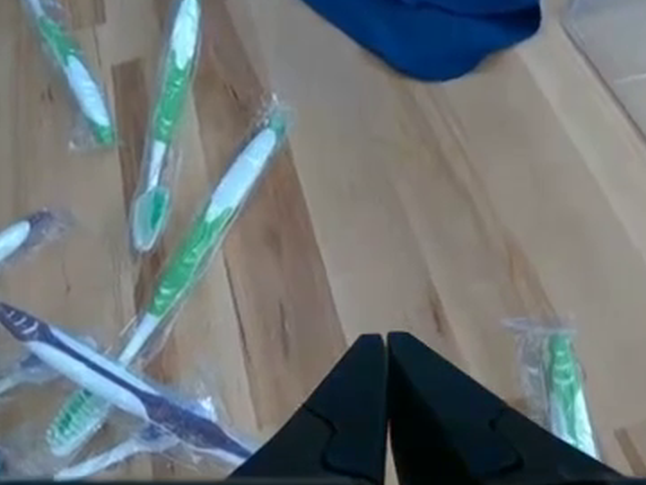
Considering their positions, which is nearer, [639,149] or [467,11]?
[639,149]

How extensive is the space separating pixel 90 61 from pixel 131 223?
0.409 feet

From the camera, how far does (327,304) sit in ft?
0.82

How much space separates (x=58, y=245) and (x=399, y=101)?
7.24 inches

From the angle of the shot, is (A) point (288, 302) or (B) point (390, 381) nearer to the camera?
(B) point (390, 381)

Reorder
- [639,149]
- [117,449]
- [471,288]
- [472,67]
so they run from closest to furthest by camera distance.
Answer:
[117,449]
[471,288]
[639,149]
[472,67]

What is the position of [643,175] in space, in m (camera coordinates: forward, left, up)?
(0.264, -0.148, 0.031)

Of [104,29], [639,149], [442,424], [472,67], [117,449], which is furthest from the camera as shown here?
[104,29]

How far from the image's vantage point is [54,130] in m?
0.32

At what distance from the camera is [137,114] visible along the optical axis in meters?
0.32

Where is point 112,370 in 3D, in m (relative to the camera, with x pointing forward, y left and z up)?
(0.222, 0.080, -0.049)

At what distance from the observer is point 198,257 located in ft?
0.87

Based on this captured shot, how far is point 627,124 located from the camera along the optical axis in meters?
0.28

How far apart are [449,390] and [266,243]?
197 mm

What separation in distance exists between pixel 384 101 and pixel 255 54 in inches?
3.26

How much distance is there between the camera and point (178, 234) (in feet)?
0.91

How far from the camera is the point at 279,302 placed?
0.830ft

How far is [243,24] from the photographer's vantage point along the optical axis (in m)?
0.35

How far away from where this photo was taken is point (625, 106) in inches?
11.22

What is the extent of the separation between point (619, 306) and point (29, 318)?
0.783 ft

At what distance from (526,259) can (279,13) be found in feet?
0.68

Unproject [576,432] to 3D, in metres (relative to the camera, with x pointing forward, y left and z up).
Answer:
(0.205, -0.091, -0.068)

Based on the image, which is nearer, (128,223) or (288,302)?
(288,302)
